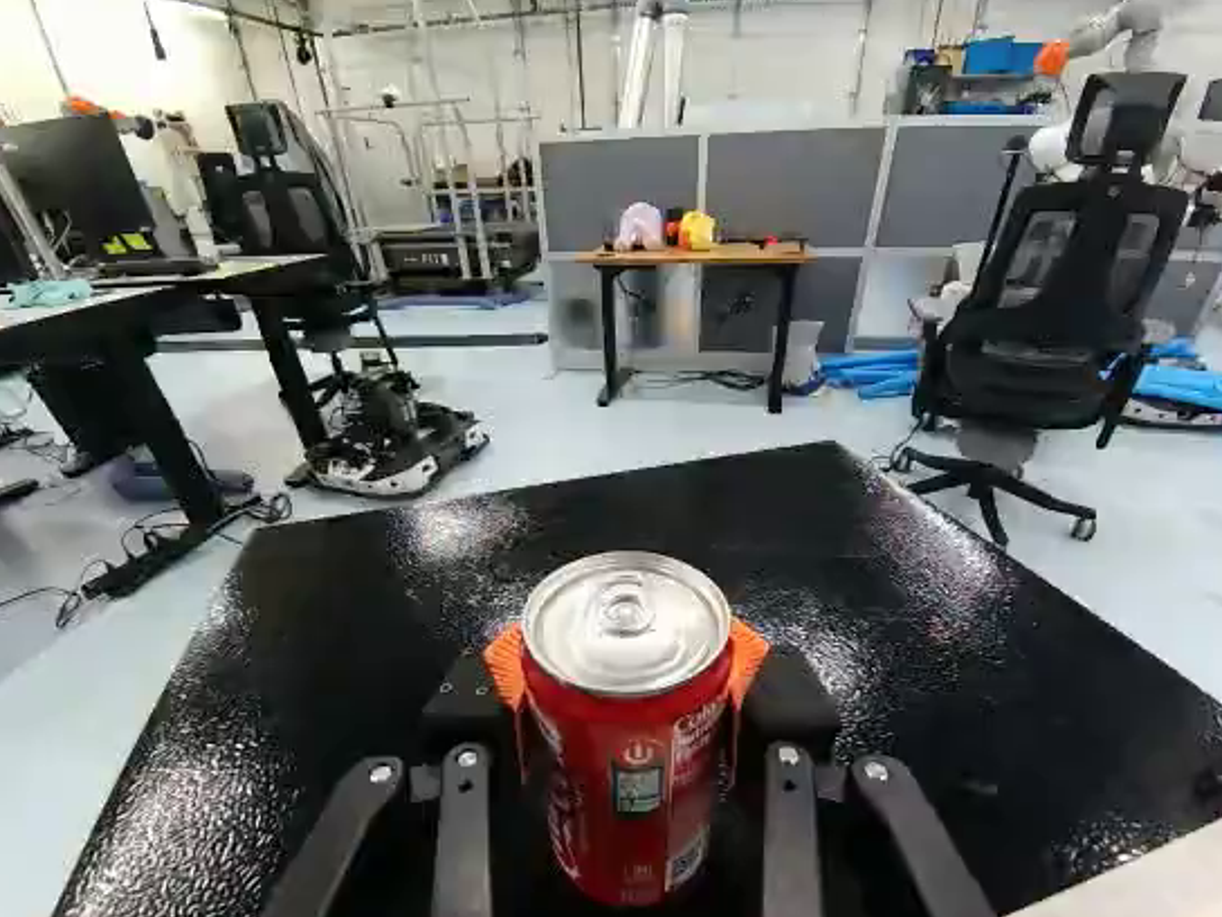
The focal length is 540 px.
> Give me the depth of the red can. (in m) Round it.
~0.14 m
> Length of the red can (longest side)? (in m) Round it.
~0.11 m
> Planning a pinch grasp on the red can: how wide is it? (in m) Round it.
~0.05 m
